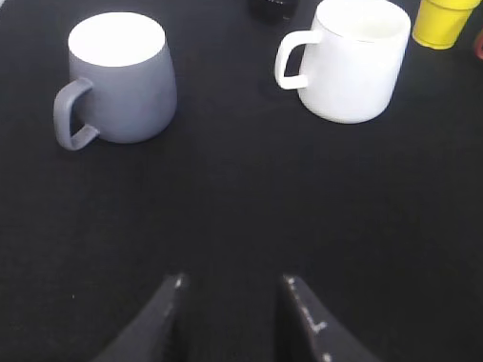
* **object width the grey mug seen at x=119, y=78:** 8.4 centimetres.
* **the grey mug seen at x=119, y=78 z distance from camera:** 34.3 centimetres.
